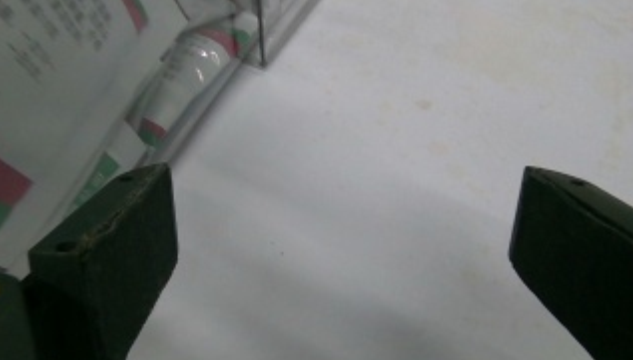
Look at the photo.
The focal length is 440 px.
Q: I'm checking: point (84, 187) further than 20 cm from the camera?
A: no
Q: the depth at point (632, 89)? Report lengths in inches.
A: 7.1 in
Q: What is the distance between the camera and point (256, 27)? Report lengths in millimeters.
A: 166 mm
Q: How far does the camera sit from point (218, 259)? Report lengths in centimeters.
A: 13.6 cm
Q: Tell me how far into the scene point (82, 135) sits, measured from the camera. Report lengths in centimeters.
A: 10.2 cm
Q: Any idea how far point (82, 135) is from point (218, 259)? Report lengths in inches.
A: 2.2 in
